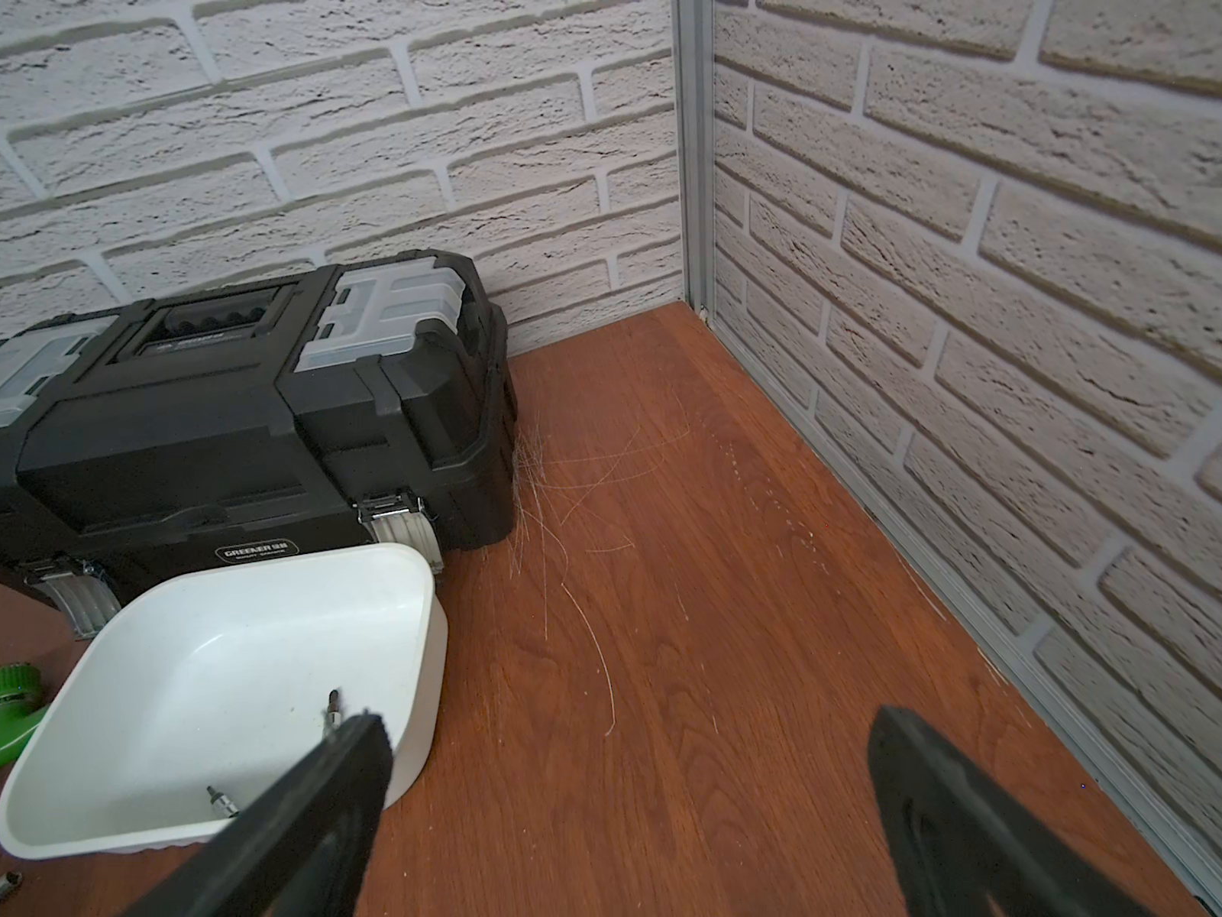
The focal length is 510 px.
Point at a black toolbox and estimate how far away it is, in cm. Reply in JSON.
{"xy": [150, 441], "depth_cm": 33.2}
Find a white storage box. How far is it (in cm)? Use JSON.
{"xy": [192, 701], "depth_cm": 38.0}
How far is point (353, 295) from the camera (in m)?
0.40
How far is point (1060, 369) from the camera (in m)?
0.28
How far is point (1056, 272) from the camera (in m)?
0.27
